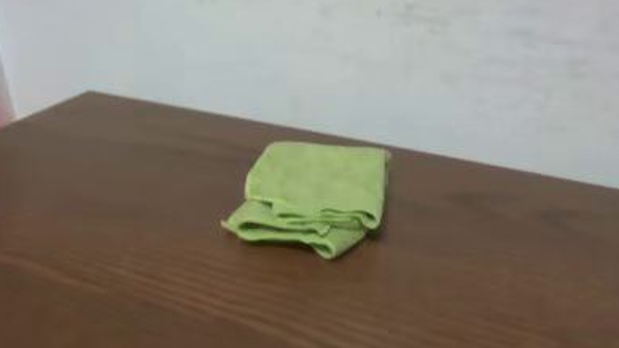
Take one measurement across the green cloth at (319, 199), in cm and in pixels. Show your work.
True size: about 11.7 cm
Endpoints: (245, 190), (382, 207)
Apparent size = sqrt((382 - 245)^2 + (207 - 190)^2) = 138 px
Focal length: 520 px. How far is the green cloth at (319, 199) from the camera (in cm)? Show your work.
Distance = focal length * true size / apparent size = 520 * 11.7 / 138 = 44.1 cm
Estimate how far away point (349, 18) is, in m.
0.601
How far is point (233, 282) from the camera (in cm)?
39.0
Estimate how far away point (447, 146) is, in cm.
63.6
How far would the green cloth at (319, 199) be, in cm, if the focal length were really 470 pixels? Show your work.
Distance = focal length * true size / apparent size = 470 * 11.7 / 138 = 39.8 cm
